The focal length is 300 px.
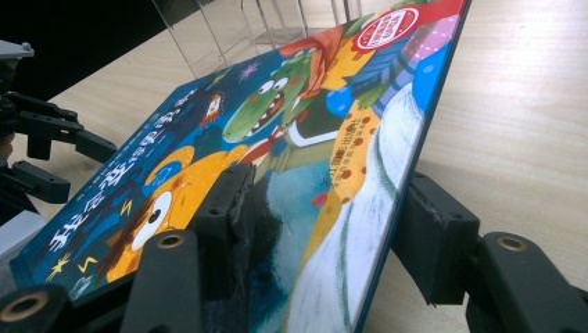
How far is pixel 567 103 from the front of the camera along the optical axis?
200 mm

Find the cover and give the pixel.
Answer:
[305,118]

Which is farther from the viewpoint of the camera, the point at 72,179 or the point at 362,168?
the point at 72,179

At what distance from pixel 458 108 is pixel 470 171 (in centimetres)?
6.4

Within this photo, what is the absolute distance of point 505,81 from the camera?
0.762ft

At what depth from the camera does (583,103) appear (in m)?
0.197

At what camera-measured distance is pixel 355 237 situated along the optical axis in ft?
0.252

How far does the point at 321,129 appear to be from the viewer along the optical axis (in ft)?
0.404

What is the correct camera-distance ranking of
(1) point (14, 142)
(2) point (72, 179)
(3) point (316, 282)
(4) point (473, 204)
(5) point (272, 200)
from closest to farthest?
(3) point (316, 282) < (5) point (272, 200) < (4) point (473, 204) < (2) point (72, 179) < (1) point (14, 142)

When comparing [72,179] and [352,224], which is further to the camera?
[72,179]

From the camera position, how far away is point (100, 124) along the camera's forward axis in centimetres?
38.4

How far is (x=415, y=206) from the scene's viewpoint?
7.9 centimetres

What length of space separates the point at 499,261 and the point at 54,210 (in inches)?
13.55

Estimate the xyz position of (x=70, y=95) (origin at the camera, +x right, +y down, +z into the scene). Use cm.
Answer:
(-37.5, -12.0, 50.2)

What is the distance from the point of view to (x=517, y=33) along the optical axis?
27.3 centimetres

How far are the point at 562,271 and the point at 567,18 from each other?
257 mm

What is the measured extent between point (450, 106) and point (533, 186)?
0.087 meters

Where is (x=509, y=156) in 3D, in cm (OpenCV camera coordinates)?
(13.2, -0.6, 18.3)
